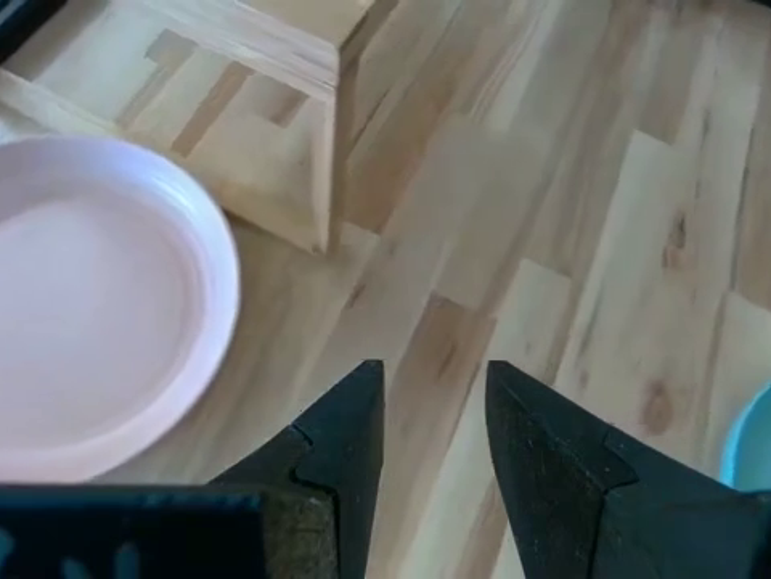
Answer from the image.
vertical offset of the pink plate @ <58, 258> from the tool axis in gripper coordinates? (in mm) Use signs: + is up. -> -26
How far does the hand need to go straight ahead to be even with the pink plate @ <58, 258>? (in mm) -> 189
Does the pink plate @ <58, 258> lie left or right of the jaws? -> left
